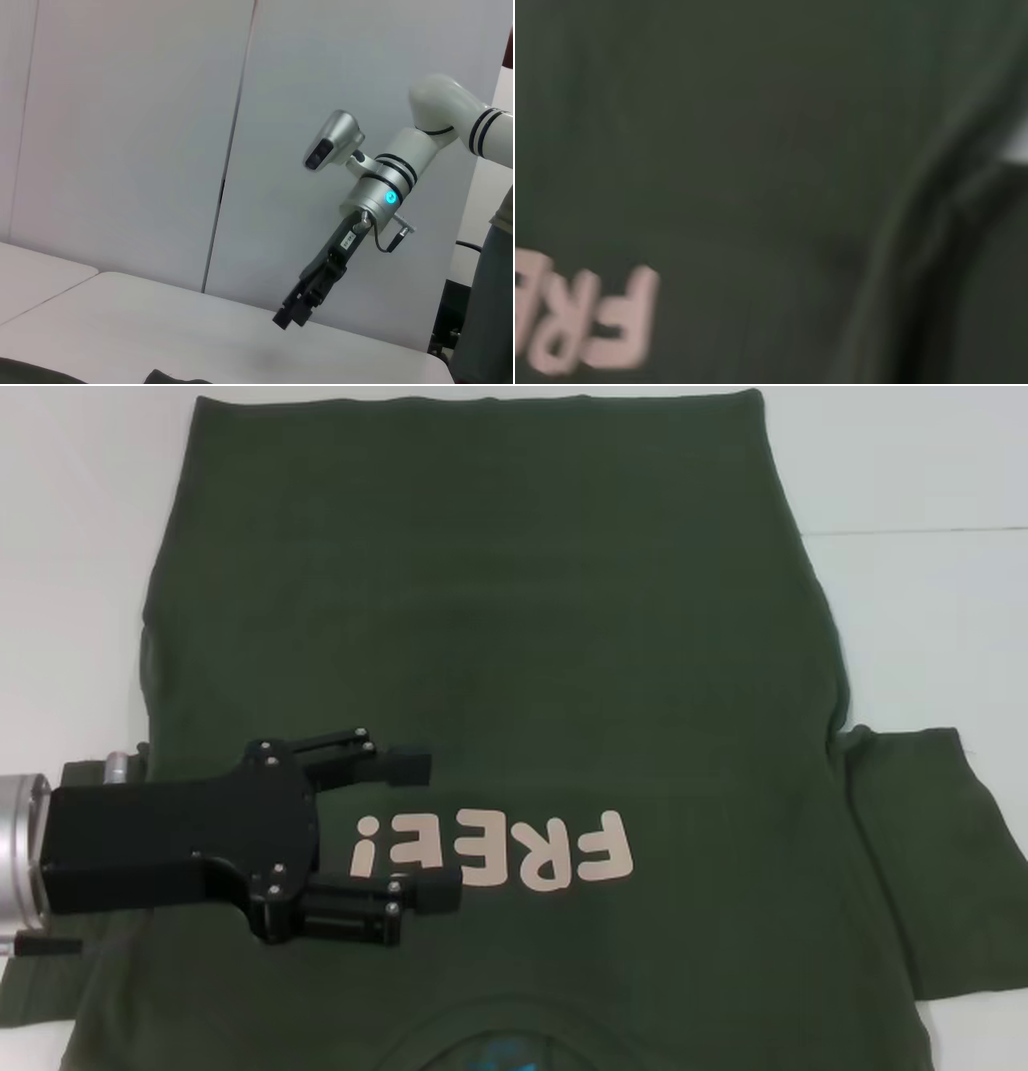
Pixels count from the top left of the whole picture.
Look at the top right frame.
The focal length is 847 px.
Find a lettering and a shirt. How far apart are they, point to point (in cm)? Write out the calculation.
Lettering: at (535, 313), depth ≈ 43.2 cm
Shirt: at (749, 41), depth ≈ 45.0 cm
Offset in the image plane ≈ 17.6 cm
Depth offset = 45.0 - 43.2 = 1.8 cm
Straight-line distance = √(offset in the image plane² + depth offset²) = √(17.6² + 1.8²) = 17.7 cm
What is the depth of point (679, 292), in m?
0.392
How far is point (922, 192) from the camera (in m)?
0.336
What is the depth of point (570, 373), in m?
0.404
